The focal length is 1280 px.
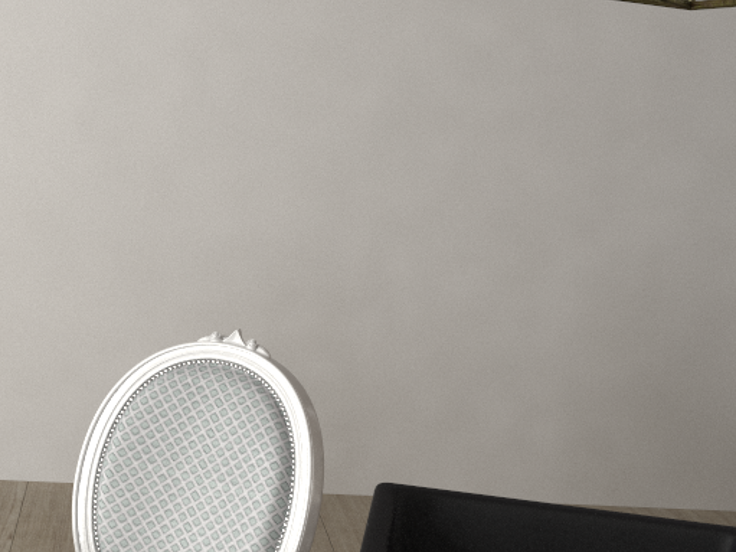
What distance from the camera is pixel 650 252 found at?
3.73m

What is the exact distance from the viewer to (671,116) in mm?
3674

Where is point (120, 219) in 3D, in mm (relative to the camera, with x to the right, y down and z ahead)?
(-666, -152, 3453)

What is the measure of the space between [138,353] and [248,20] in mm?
953

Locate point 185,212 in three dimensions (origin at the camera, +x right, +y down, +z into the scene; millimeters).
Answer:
(-496, -173, 3481)

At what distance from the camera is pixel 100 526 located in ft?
5.62

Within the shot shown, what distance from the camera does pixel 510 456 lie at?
3.76 meters

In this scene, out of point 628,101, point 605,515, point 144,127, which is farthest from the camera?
point 628,101

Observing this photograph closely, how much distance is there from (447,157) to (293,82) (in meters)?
0.48

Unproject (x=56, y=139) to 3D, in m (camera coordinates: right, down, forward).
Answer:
(-0.82, -0.36, 3.39)

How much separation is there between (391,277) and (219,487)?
6.50 feet

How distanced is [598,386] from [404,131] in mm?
962

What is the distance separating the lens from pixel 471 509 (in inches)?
74.8

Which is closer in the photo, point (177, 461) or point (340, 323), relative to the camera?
point (177, 461)

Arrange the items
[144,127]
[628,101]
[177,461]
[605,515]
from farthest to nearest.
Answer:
[628,101] > [144,127] > [605,515] > [177,461]

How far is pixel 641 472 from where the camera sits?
151 inches

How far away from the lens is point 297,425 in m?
1.64

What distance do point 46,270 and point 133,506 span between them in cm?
185

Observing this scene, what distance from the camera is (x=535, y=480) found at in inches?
149

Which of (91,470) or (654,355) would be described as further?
(654,355)

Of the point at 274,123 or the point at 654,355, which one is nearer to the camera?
the point at 274,123

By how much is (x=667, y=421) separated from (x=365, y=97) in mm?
1341

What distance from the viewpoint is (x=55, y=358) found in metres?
3.49
